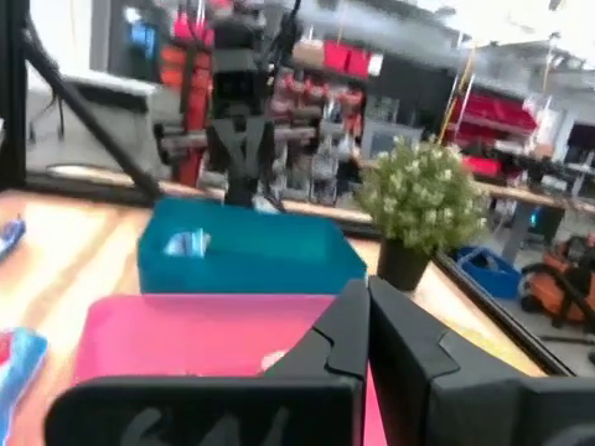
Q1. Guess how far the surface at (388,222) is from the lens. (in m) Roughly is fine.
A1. approx. 0.50 meters

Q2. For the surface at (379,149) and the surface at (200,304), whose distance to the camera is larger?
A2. the surface at (379,149)

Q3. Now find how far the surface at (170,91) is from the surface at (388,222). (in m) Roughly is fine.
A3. approx. 2.20 meters

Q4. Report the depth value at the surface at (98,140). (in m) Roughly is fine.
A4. approx. 0.64 meters

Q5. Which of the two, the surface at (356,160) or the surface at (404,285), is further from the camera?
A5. the surface at (356,160)

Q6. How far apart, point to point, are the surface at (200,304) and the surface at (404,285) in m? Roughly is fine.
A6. approx. 0.33 meters

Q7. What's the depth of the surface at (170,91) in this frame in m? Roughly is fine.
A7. approx. 2.38 meters

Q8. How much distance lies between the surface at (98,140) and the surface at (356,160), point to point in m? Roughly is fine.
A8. approx. 1.70 meters

